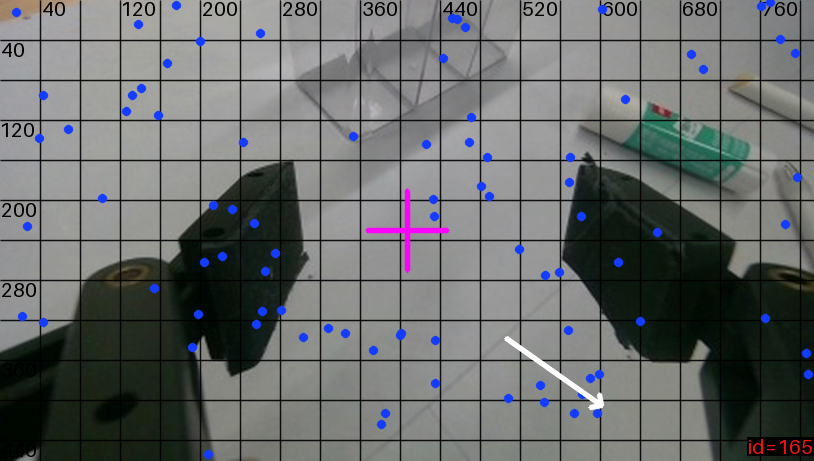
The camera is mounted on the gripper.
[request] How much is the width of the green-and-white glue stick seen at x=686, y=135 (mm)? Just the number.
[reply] 24
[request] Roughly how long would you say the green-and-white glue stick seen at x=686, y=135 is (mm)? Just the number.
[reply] 97
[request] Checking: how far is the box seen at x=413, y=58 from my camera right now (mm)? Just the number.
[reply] 205
